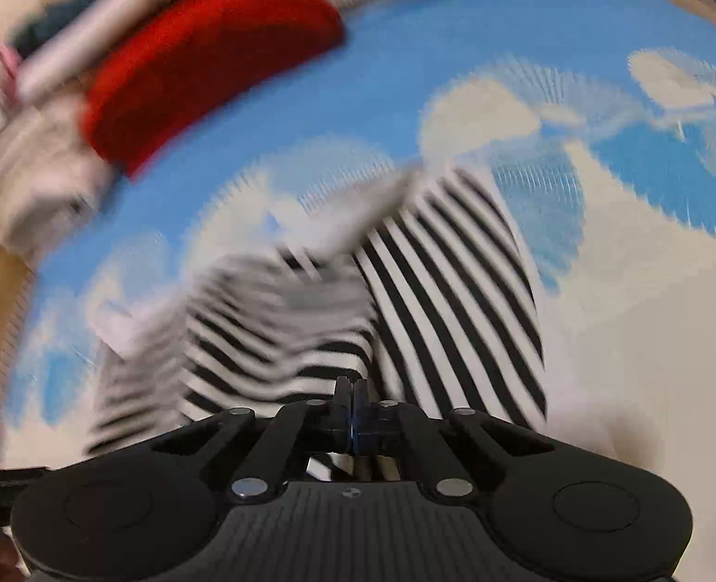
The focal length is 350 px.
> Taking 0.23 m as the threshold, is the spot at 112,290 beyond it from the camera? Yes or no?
Yes
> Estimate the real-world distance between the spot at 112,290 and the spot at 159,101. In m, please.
0.368 m
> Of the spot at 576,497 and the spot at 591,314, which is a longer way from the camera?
The spot at 591,314
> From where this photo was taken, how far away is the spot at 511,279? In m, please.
0.215 m
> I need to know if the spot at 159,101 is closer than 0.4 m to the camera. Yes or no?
No
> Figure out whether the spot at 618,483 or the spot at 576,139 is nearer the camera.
The spot at 618,483
